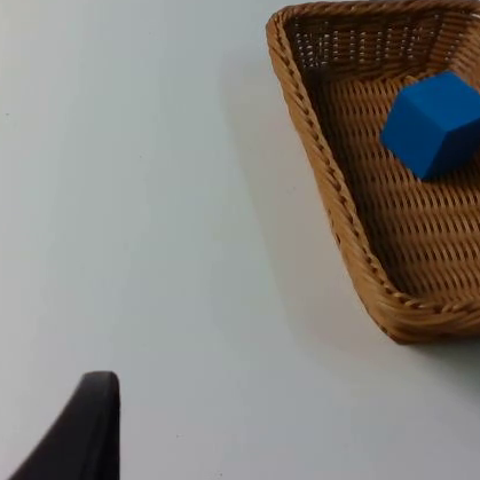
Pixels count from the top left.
Q: Tell me the width of the blue cube at (x=435, y=123) in the real world. Answer in a sentence.
A: I'd say 73 mm.
Q: Distance of the blue cube at (x=435, y=123) from the lens? Answer in a sentence.
A: The blue cube at (x=435, y=123) sits about 488 mm away.
Q: The blue cube at (x=435, y=123) to the basket at (x=332, y=194), how far? Tell me briefly.
A: About 103 mm.
